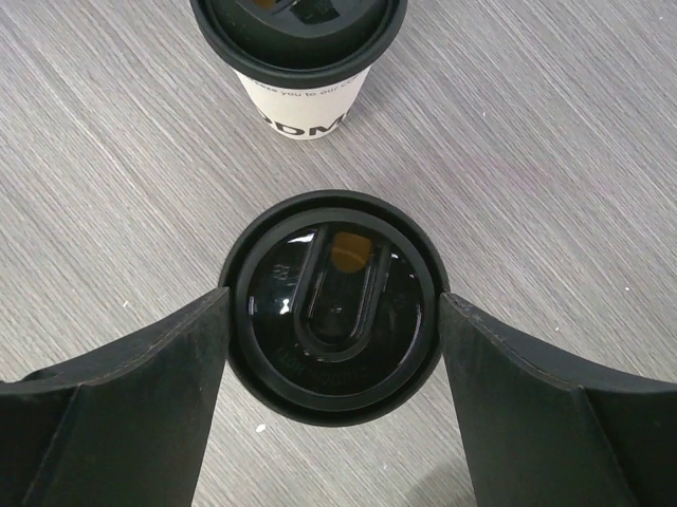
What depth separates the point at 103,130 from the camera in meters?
0.264

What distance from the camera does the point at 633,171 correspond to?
28.7 cm

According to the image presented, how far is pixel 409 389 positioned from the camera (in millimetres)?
146

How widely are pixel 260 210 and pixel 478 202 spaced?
5.70 inches

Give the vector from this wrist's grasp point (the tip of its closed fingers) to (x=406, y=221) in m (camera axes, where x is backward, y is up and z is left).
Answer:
(-0.005, 0.030, -0.028)

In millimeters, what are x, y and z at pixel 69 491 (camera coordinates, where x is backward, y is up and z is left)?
(-66, -38, 43)

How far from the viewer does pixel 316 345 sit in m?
0.142

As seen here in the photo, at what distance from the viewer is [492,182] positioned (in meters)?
0.279

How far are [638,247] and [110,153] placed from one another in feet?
1.178

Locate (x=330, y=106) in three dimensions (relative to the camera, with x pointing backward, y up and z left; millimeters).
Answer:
(-210, 75, 5)

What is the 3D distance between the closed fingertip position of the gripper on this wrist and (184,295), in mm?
146

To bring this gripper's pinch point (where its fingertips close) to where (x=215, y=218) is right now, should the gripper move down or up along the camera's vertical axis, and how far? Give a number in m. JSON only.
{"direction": "up", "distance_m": 0.040}

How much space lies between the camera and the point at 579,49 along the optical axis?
0.291 m

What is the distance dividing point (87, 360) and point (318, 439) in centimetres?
20.4

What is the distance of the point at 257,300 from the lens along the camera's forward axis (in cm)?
14.6

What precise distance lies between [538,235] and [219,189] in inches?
8.45

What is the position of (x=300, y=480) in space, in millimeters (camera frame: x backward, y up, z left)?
(-257, -142, 25)

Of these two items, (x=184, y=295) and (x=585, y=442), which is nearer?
(x=585, y=442)

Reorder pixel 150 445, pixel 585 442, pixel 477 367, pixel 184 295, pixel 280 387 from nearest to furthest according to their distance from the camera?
1. pixel 585 442
2. pixel 150 445
3. pixel 477 367
4. pixel 280 387
5. pixel 184 295

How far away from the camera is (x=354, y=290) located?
0.485 ft

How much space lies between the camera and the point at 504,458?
0.093 metres

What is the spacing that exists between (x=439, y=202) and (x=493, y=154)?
51 millimetres

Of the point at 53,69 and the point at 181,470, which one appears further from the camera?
the point at 53,69

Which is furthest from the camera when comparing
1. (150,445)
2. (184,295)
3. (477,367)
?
(184,295)

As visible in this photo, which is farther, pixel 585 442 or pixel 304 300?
pixel 304 300

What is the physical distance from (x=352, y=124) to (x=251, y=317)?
0.175 metres

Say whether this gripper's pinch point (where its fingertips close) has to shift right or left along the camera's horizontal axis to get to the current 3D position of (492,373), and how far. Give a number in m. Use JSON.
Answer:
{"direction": "right", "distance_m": 0.039}
